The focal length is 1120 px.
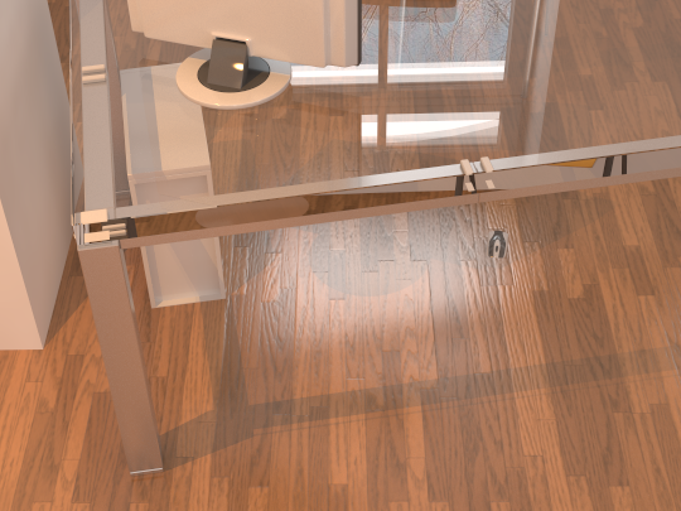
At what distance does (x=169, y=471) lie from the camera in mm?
2527

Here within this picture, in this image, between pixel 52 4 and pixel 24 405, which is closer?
pixel 24 405

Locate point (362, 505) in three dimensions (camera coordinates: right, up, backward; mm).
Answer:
(49, -552, -2454)

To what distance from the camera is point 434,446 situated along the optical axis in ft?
8.45

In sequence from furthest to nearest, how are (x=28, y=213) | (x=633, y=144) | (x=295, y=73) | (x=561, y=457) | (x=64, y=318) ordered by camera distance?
1. (x=64, y=318)
2. (x=28, y=213)
3. (x=561, y=457)
4. (x=295, y=73)
5. (x=633, y=144)

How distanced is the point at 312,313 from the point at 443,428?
50cm

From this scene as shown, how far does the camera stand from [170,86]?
2.36 metres

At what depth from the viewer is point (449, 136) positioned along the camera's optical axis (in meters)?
2.21

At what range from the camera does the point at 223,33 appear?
2320 mm

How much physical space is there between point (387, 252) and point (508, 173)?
0.98 metres

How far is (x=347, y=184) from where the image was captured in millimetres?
2098

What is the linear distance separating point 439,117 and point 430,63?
0.66 ft

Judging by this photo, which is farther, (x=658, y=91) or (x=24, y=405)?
(x=24, y=405)

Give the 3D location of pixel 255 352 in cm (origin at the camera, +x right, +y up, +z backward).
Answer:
(-22, -25, -281)

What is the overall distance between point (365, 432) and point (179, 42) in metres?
0.98

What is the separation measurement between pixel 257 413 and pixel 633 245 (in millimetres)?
1158

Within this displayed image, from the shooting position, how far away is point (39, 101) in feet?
9.36

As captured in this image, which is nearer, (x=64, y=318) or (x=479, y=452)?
(x=479, y=452)

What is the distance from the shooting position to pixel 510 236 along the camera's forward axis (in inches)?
123

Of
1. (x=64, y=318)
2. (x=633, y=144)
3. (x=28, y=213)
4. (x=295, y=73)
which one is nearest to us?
(x=633, y=144)

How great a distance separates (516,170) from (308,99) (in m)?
0.46

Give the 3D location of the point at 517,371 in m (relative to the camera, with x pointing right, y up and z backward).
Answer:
(0.43, -0.28, -2.75)

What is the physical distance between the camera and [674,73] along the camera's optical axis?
236 centimetres
